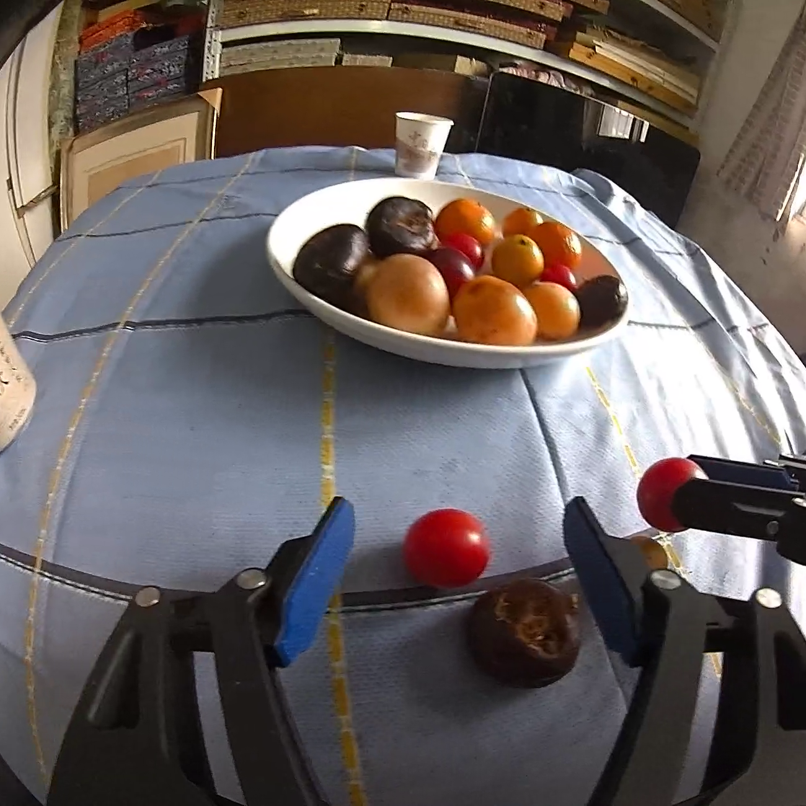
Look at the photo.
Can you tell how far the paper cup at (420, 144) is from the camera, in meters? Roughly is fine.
0.39

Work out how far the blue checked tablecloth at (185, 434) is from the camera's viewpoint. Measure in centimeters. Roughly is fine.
15

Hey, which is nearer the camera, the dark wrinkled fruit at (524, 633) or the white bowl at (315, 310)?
dark wrinkled fruit

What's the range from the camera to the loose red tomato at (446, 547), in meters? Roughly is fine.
0.12

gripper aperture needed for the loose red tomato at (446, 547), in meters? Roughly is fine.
0.03

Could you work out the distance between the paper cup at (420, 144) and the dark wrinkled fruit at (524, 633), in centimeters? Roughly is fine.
49

